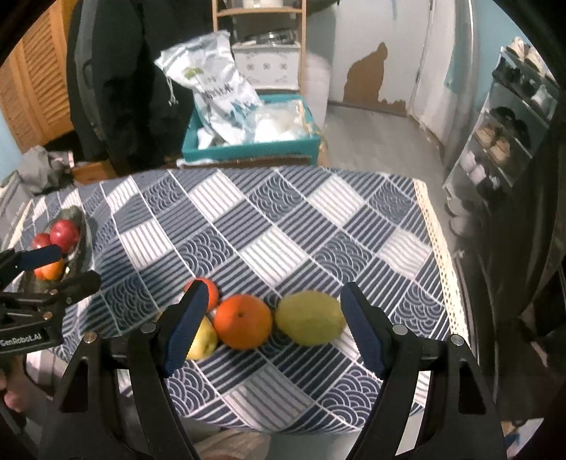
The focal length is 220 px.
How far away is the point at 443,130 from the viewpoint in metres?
1.080

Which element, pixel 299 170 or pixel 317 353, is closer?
pixel 317 353

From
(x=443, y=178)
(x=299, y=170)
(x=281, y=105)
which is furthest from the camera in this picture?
(x=443, y=178)

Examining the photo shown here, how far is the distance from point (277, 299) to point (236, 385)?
12.6 centimetres

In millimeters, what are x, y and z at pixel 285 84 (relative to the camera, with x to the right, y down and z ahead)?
(40, -489, 622)

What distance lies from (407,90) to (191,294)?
74.50 inches

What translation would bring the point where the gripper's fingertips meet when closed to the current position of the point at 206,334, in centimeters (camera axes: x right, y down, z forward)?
(-7.2, 7.4, 7.4)

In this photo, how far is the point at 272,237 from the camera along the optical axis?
0.335 metres

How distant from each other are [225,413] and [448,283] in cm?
34.5

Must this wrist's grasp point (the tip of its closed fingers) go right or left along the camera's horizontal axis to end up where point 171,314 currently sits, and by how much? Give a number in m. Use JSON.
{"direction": "left", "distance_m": 0.045}

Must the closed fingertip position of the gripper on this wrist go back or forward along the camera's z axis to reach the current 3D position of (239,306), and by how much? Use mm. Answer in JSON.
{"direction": "forward", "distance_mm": 95}

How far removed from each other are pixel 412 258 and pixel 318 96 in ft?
3.225

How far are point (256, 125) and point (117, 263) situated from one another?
1.475 feet

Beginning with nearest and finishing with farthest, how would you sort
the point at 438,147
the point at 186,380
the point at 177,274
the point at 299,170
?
the point at 186,380 → the point at 177,274 → the point at 299,170 → the point at 438,147

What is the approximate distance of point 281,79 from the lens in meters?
0.607

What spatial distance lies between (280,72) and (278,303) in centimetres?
68.6

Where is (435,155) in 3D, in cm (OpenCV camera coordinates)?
(107.6, -48.5, 109.5)

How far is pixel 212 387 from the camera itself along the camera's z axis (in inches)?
7.58

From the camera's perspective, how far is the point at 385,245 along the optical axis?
312 millimetres

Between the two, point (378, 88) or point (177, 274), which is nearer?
point (177, 274)

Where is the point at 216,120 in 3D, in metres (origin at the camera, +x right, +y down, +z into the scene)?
(-0.154, -0.289, 0.520)

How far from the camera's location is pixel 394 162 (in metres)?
1.030

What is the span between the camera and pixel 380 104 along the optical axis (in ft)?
4.434

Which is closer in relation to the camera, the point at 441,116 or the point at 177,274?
the point at 177,274

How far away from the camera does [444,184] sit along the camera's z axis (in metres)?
0.902

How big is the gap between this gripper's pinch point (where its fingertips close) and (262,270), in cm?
17.9

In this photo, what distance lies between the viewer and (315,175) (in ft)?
1.230
